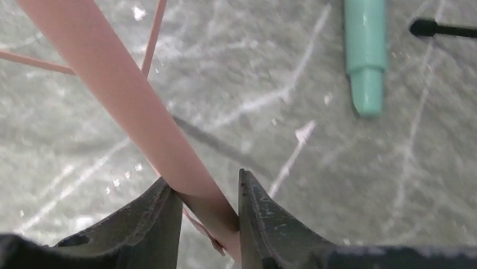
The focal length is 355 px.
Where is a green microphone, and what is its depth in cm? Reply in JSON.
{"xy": [366, 18], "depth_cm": 29.0}
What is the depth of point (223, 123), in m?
0.29
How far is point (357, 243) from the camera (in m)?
0.28
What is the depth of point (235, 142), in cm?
29.0
